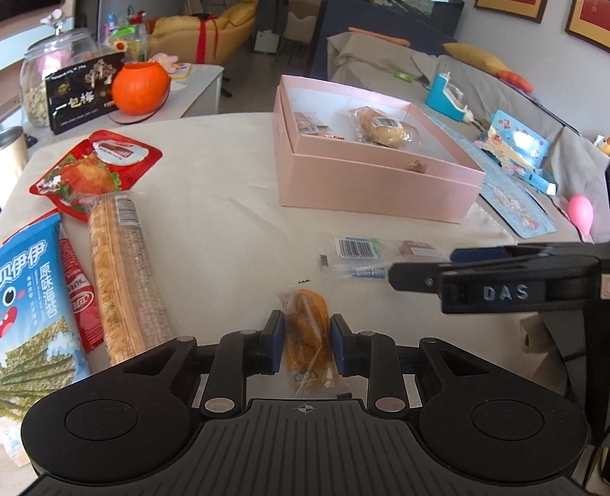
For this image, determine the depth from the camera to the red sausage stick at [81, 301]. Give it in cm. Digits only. 13.4
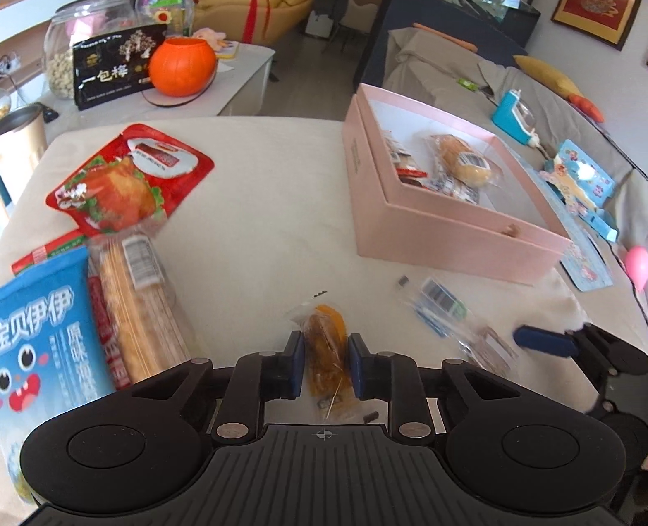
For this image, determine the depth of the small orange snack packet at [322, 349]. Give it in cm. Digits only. 14.0
